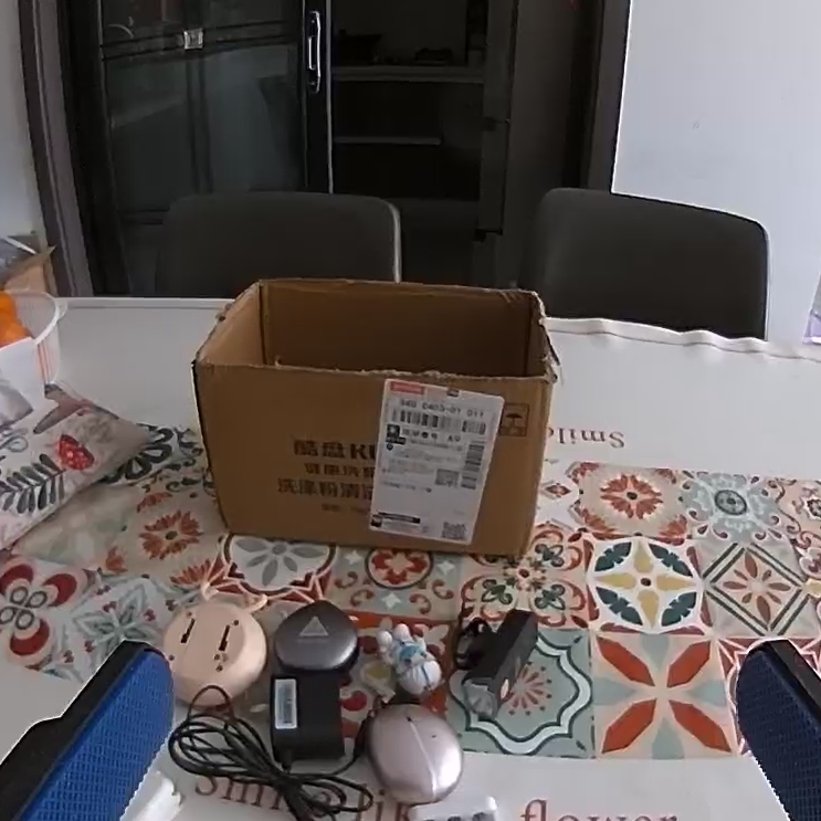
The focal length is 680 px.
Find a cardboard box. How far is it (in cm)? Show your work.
Location: (348, 421)
Opposite edges: (197, 402), (547, 425)
Span in the image = √((547 − 197)² + (425 − 402)²) = 351 px
True span ≈ 23.8 cm
Depth = focal length × true span ÷ span in the image = 680 × 23.8 ÷ 351 = 46.1 cm
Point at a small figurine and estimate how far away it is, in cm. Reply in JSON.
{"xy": [417, 670], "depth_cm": 39.6}
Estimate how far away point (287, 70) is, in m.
1.504
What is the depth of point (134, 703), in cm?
9.4
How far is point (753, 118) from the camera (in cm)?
137.7
